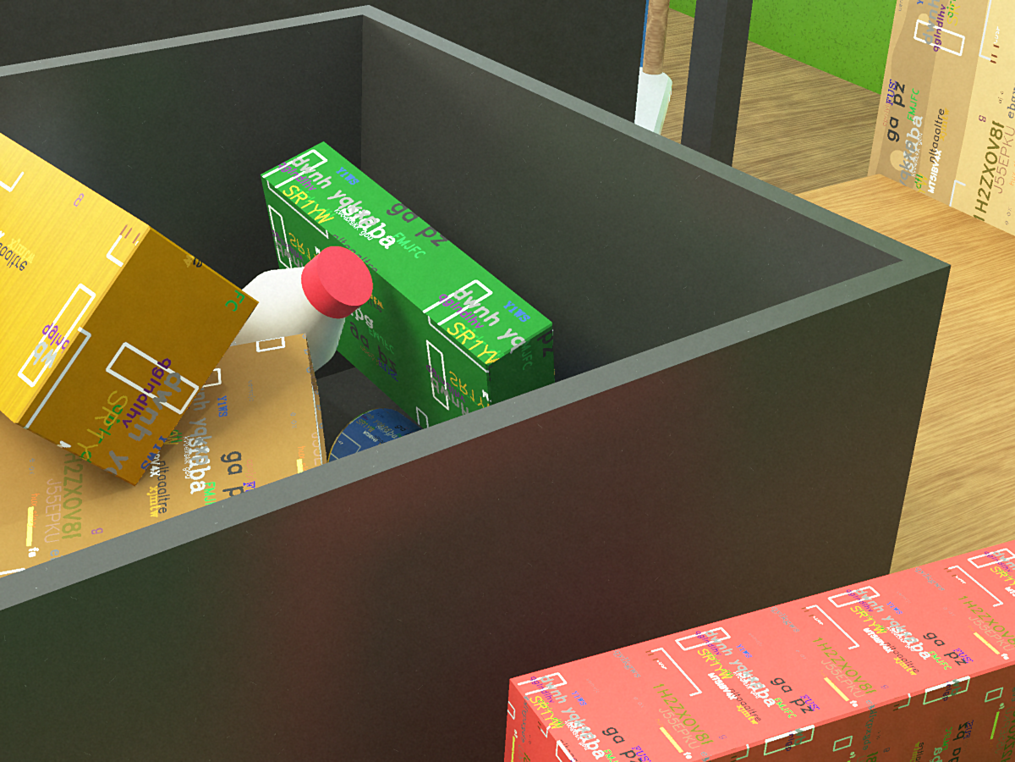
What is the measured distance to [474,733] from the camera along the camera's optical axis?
580 mm

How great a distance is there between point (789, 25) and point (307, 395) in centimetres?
337.9

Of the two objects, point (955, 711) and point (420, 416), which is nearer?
point (955, 711)

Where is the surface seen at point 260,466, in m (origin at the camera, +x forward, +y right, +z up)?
(0.669, -0.099, -0.034)

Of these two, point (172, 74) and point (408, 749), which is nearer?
point (408, 749)

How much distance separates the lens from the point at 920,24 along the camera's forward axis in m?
1.27

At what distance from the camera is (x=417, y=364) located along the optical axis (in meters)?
0.79

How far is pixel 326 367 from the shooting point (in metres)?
0.99

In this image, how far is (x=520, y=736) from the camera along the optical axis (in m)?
0.51

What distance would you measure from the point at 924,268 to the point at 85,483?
0.34 meters

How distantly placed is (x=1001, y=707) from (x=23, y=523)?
373 mm

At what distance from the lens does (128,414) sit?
25.61 inches

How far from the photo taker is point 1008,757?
55.3 cm

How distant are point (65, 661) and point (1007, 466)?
25.40 inches

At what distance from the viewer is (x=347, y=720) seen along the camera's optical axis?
1.753ft

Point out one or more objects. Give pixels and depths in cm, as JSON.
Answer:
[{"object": "box", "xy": [419, 296], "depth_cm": 76.0}]

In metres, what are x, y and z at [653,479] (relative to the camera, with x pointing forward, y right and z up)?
(0.586, 0.051, -0.035)

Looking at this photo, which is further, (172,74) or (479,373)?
(172,74)
